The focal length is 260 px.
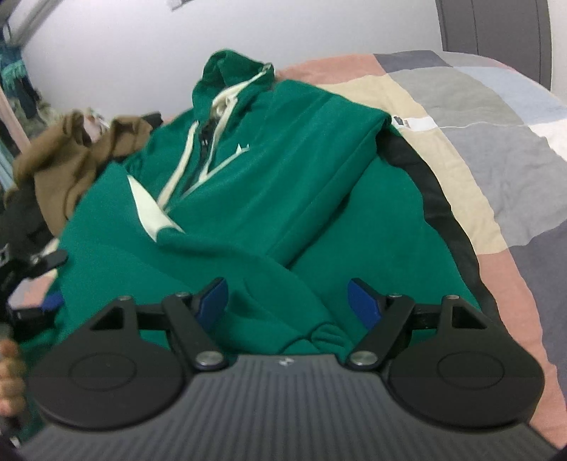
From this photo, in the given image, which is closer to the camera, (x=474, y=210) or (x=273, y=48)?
(x=474, y=210)

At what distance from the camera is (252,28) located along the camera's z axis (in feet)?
4.26

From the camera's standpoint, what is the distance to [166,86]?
1.53 metres

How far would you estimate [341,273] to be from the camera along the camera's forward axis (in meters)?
0.18

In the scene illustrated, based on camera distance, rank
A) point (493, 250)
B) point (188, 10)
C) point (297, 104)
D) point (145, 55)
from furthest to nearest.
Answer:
point (145, 55) > point (188, 10) > point (297, 104) > point (493, 250)

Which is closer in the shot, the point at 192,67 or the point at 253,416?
the point at 253,416

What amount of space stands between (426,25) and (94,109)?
248.3 centimetres

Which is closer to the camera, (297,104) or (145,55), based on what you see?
(297,104)

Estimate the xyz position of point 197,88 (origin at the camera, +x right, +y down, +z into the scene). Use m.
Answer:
(-0.212, -0.317, 0.554)

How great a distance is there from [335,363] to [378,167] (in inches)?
7.97

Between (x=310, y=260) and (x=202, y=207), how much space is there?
0.15 meters

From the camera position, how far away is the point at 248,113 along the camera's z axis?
1.453 ft

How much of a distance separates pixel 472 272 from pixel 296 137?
0.773 feet

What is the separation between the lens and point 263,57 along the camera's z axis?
1.44m

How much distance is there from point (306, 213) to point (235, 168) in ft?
0.51

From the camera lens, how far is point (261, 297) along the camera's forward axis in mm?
144

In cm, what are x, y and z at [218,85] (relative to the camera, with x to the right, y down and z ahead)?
(-16.6, -32.7, 57.0)

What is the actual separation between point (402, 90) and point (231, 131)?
31.7 centimetres

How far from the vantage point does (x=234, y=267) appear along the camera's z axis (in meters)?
0.16

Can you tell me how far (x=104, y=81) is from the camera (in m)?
1.43

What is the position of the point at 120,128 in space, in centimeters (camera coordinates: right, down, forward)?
(-44.9, -24.9, 58.6)

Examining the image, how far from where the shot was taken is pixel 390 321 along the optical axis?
74 mm

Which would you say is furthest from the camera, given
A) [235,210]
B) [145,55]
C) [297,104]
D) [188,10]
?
[145,55]
